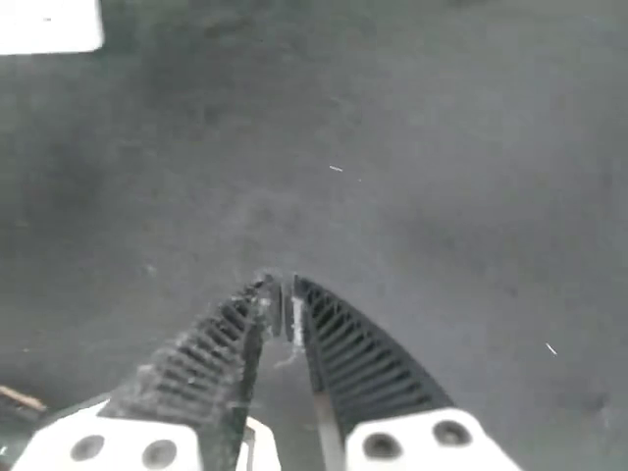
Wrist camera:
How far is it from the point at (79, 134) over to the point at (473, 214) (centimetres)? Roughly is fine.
16 centimetres

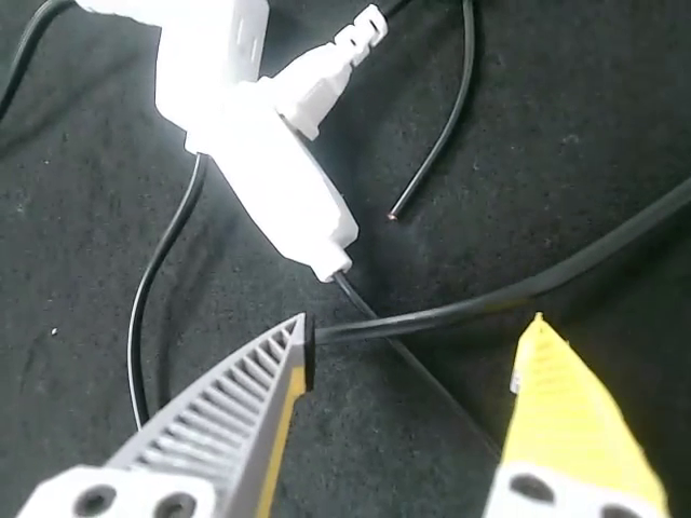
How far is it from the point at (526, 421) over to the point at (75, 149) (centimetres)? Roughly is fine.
18 centimetres

